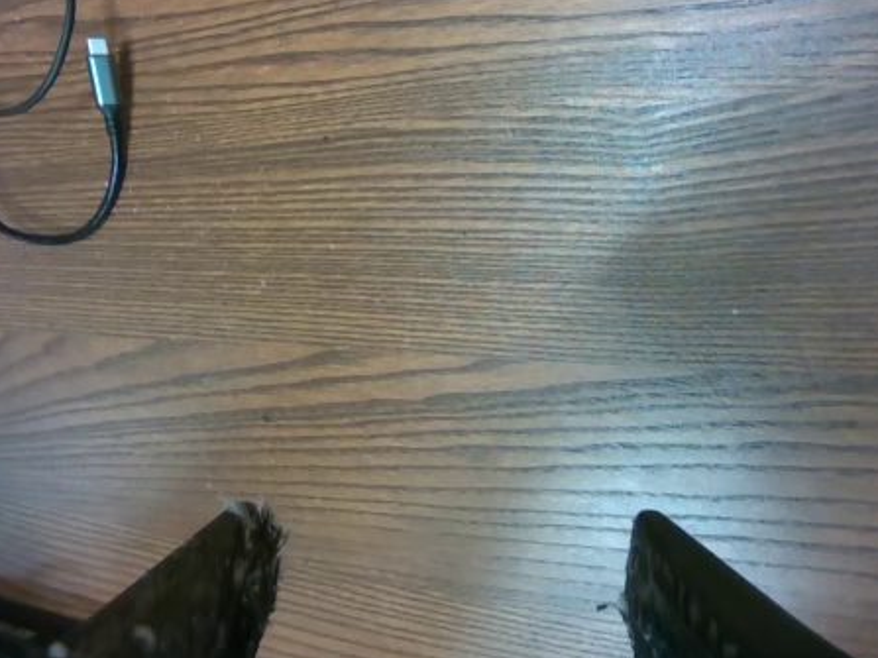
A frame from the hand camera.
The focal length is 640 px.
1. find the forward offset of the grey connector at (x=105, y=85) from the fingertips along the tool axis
0.227 m.
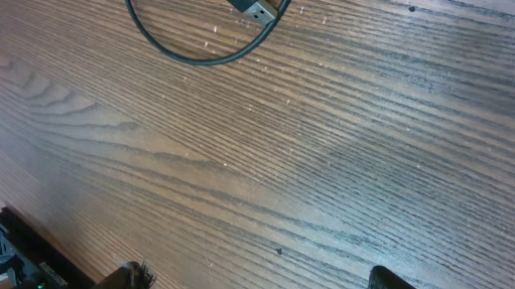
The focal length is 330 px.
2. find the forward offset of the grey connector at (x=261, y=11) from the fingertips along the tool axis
0.105 m.
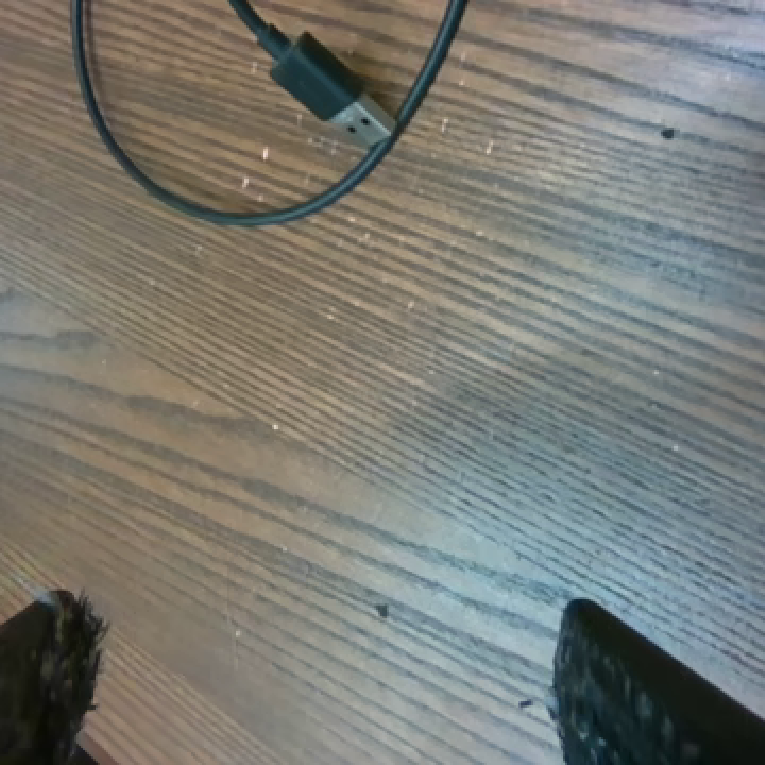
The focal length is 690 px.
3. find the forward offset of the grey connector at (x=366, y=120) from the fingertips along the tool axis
0.106 m.
